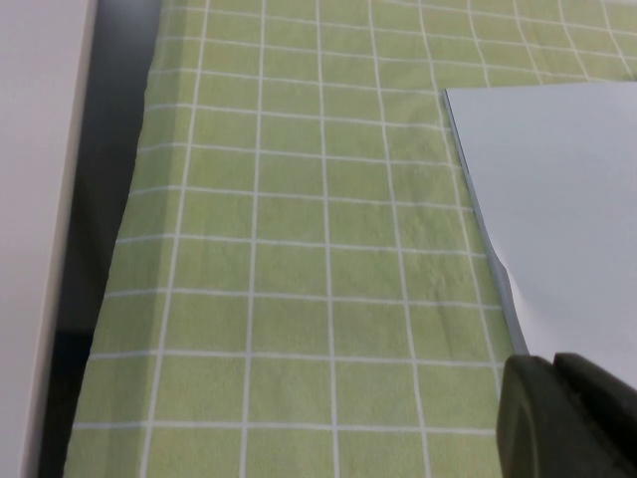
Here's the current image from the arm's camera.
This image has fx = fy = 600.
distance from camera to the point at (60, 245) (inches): 15.4
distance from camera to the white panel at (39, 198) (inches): 15.7
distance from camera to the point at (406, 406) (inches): 13.3
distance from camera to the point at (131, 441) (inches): 12.2
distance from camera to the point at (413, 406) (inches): 13.3
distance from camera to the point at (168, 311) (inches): 14.0
